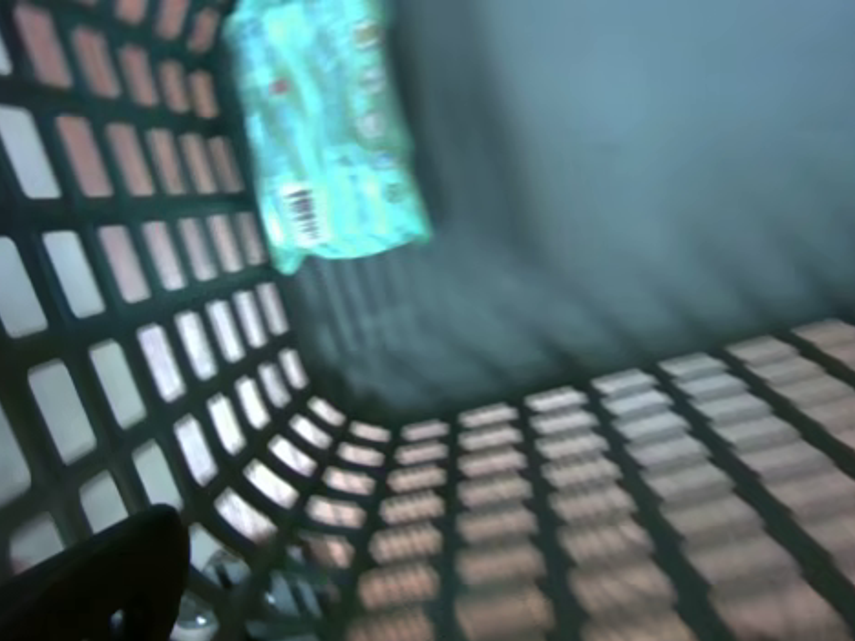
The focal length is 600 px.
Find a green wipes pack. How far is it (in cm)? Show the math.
Location: (342, 207)
Edge pixels: (249, 140), (399, 109)
Size in pixels = √((399 − 249)² + (140 − 109)²) = 153 px
Physical size ≈ 7.3 cm
Distance from the camera = focal length × physical size ÷ size in pixels = 600 × 7.3 ÷ 153 = 28.6 cm
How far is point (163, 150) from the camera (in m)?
0.231
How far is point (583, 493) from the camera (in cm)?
22.4
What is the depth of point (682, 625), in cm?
15.7
